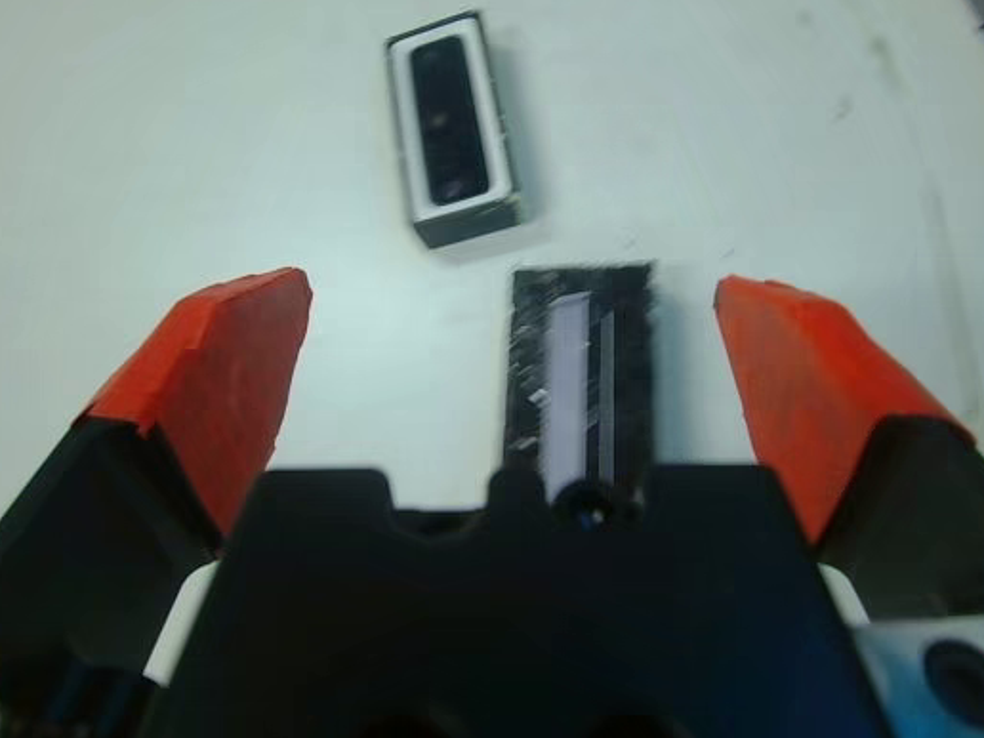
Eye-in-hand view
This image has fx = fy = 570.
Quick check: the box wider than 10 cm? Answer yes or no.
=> no
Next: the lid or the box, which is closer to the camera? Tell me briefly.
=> Closer: the lid
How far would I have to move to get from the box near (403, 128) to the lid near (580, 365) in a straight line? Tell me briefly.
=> Roughly 14.0 cm in a straight line.
